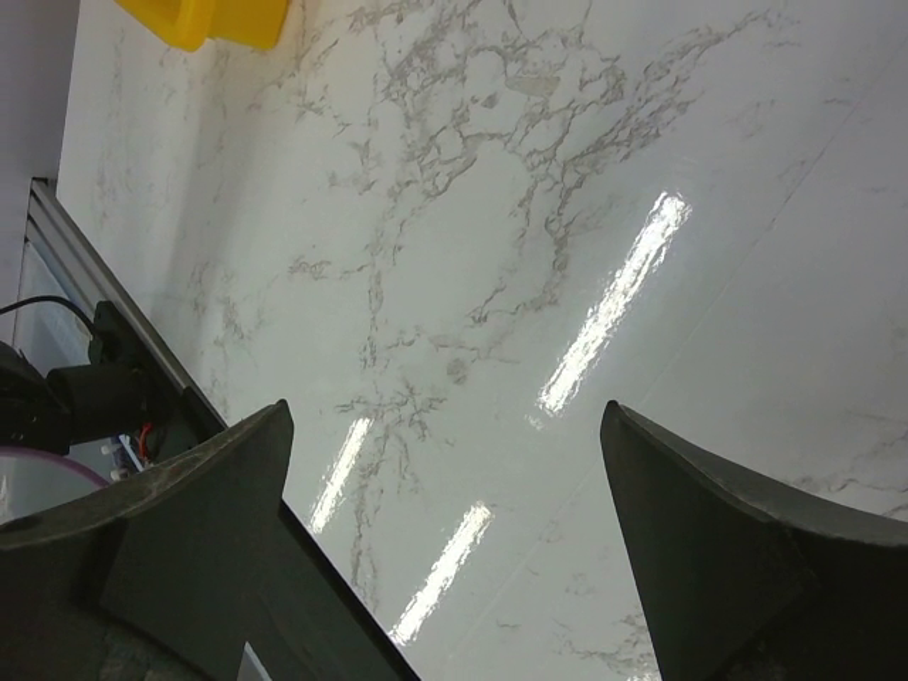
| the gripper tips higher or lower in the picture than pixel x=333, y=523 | Higher |
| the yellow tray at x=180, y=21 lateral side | Left |
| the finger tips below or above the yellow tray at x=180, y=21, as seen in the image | Below |
